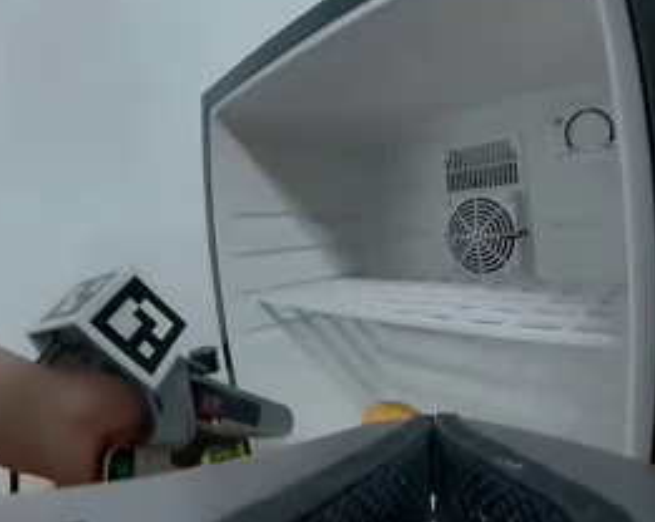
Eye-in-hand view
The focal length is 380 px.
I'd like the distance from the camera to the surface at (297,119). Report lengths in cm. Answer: 37.7 cm
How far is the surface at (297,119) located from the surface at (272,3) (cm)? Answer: 55.2 cm
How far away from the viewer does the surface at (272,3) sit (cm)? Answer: 73.7 cm
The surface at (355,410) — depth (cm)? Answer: 48.9 cm
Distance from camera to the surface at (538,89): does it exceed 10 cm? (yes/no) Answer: yes
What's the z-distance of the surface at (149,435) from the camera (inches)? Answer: 8.9 in
